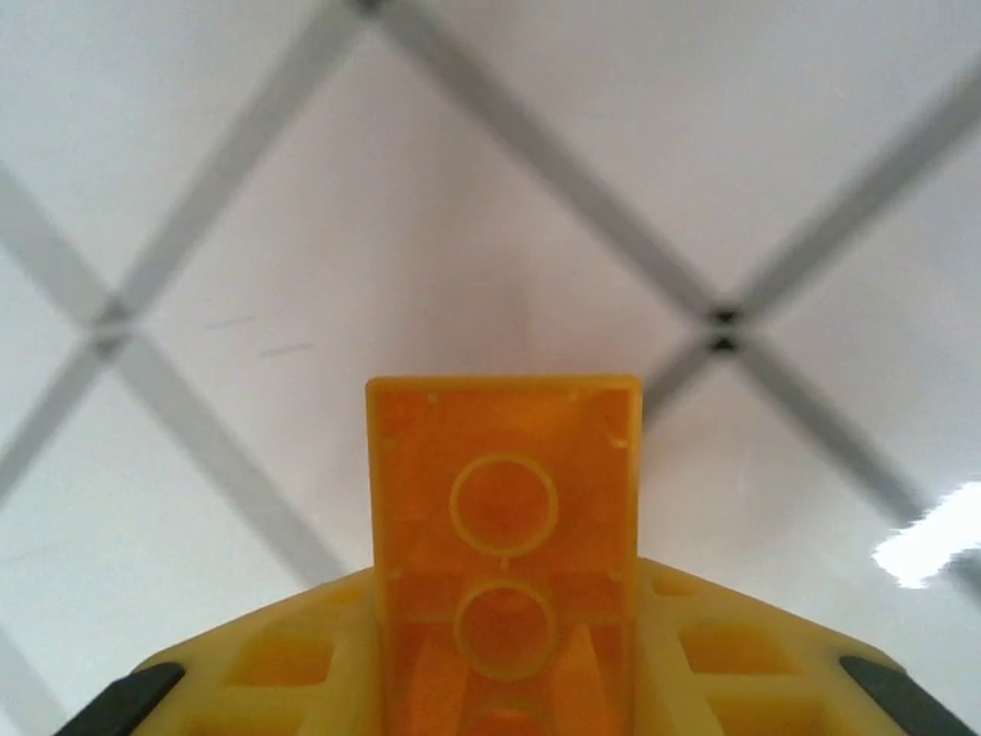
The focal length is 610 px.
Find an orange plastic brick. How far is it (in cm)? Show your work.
Location: (506, 476)
Opposite edges: (376, 556), (635, 556)
Size in the image = 635 - 376 = 259 px
Physical size ~ 3.0 cm
Distance from the camera = focal length * physical size / size in the image = 610 * 3.0 / 259 = 7.1 cm
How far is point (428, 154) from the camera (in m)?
0.123
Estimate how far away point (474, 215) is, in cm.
12.2
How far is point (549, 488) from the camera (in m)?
0.067
